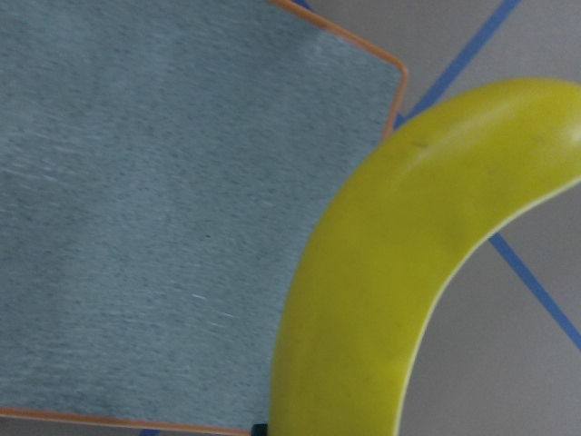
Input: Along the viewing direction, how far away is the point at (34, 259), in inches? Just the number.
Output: 8.7
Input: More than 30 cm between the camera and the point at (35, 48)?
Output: Nope
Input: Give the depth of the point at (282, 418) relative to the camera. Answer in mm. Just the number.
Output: 121
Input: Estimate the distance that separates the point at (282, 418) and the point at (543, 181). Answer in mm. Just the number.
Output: 103
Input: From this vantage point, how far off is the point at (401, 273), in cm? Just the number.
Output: 11.9
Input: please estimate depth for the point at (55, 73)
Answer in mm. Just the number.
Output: 207
